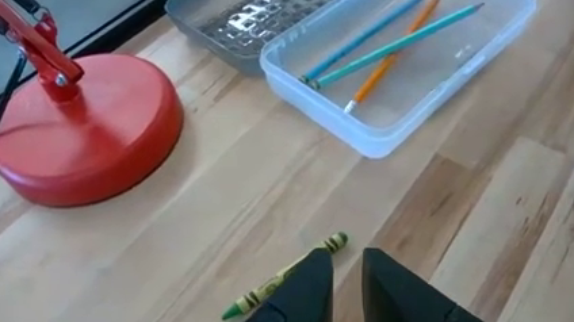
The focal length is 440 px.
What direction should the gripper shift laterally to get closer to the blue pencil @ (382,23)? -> right
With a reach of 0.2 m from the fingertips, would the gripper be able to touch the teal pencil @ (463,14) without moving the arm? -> no
